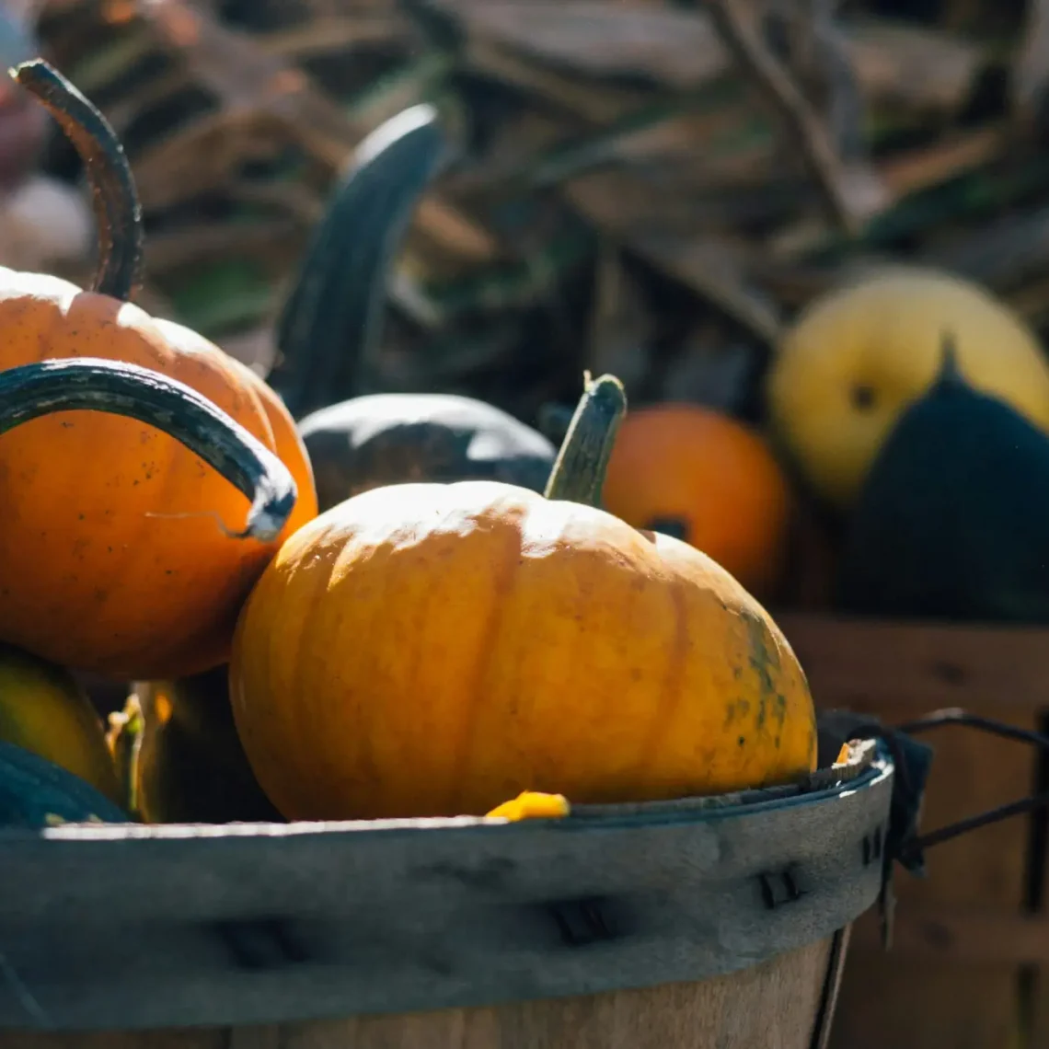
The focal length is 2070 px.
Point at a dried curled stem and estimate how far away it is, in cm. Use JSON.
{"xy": [99, 177], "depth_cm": 66.7}
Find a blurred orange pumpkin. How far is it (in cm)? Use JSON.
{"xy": [703, 488], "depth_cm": 93.1}
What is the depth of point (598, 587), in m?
0.568
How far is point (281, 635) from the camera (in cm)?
58.0
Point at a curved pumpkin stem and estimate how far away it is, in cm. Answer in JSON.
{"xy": [352, 264], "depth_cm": 88.8}
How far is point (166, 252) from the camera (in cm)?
124.9
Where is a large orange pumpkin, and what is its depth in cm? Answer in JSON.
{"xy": [507, 653], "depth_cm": 56.1}
